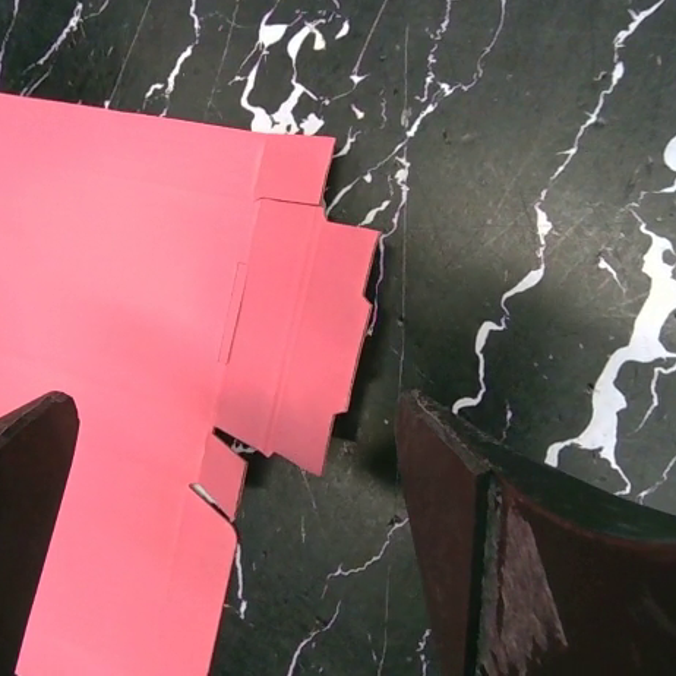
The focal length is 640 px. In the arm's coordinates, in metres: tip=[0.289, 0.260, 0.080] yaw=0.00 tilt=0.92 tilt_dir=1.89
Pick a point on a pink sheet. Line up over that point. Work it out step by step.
Pink sheet: pixel (92, 252)
Where the gripper would land: (296, 386)
Error right in the picture: about -0.084 m
Error up in the picture: about 0.045 m
Picture right, in the arm's axes = (cos(yaw), sin(yaw)) = (cos(0.00), sin(0.00)) = (1.000, 0.000)
Picture up, in the arm's axes = (-sin(yaw), cos(yaw)) = (0.000, 1.000)
Move = error right * picture right + error up * picture up = -0.084 * (1.000, 0.000) + 0.045 * (0.000, 1.000) = (-0.084, 0.045) m
Target = tip + move = (0.289, 0.260) + (-0.084, 0.045) = (0.205, 0.305) m
Distance to move = sqrt((-0.084)^2 + 0.045^2) = 0.095 m
Lined up before the move (within 0.02 m)? 0.095 >= 0.02, so no
